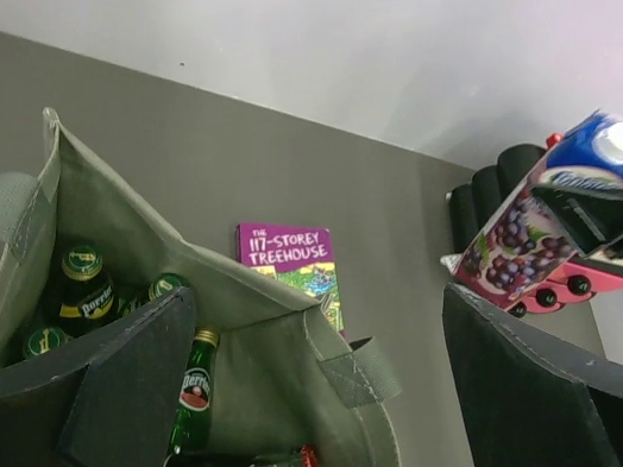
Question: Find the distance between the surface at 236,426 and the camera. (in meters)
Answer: 0.465 m.

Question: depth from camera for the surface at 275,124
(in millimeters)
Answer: 749 mm.

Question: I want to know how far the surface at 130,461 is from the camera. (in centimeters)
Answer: 9.9 cm.

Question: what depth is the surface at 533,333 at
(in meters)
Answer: 0.101 m.

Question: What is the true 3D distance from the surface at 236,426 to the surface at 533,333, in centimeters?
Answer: 42.2 cm.

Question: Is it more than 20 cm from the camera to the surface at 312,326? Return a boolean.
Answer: True

